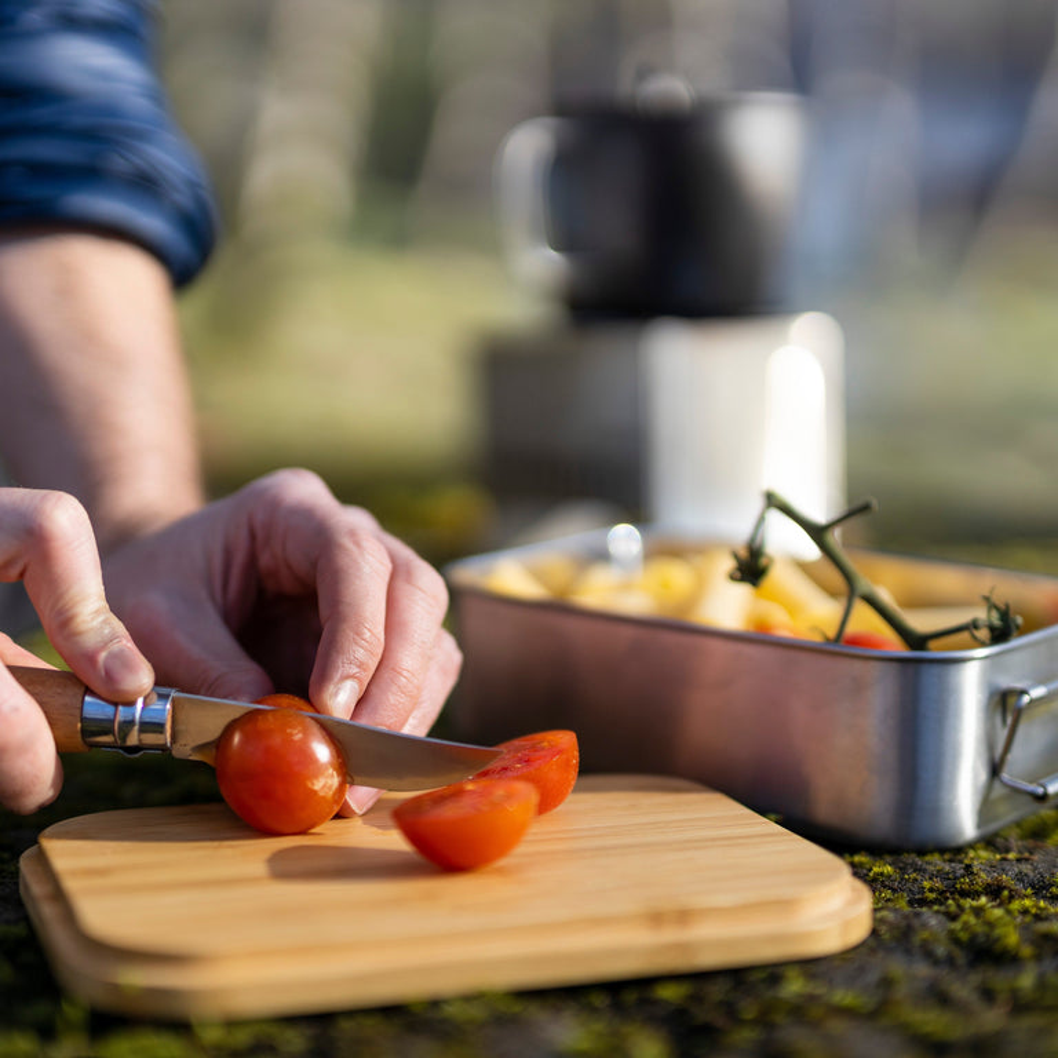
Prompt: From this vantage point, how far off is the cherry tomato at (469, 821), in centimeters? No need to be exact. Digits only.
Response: 42

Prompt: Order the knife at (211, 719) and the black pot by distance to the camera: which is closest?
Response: knife

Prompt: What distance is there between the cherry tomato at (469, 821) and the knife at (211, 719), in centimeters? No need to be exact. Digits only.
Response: 7

